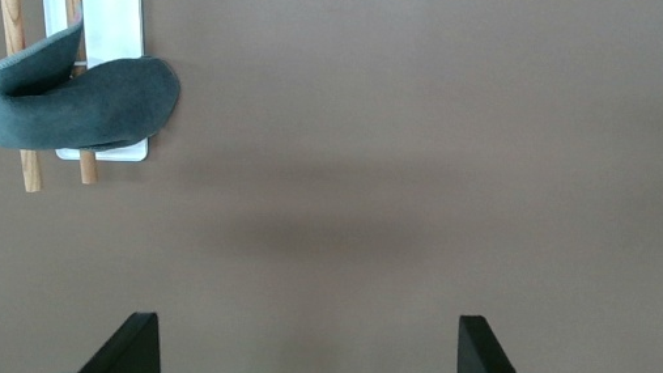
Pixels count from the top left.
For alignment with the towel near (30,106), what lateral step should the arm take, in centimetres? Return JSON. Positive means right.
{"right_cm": -23.5}
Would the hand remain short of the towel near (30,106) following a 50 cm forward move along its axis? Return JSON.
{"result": false}
